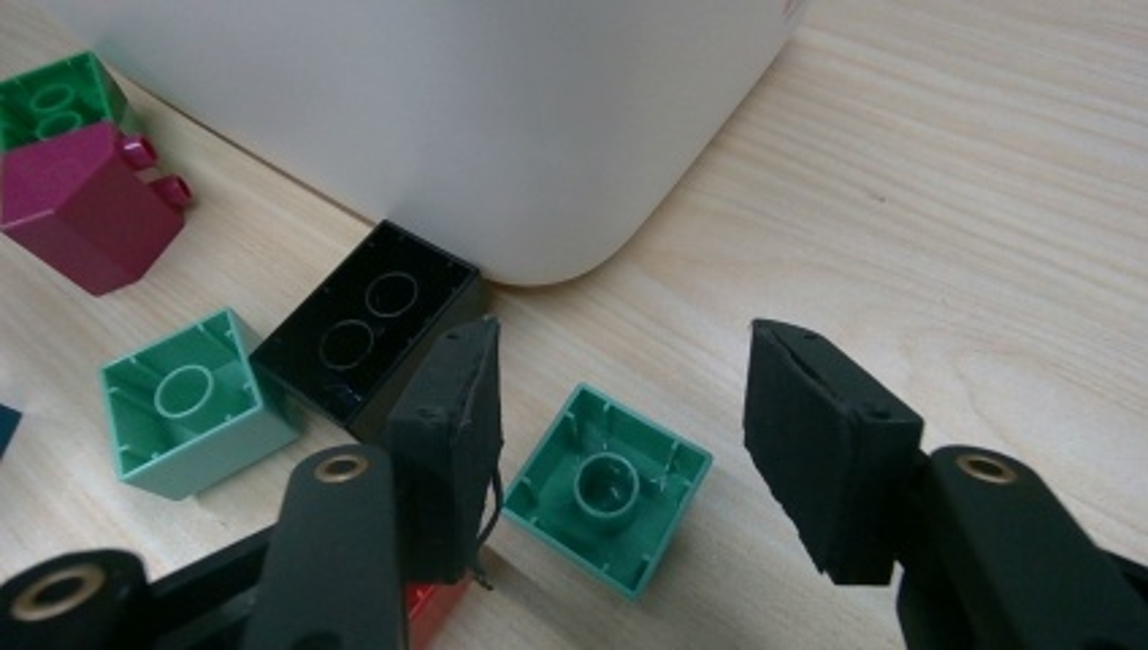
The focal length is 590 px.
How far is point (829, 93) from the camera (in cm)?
19.9
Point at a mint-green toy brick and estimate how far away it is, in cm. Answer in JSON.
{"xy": [196, 418], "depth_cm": 13.2}
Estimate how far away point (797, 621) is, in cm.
12.1
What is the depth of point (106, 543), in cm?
13.8
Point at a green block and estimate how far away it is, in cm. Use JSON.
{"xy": [607, 480], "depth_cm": 12.3}
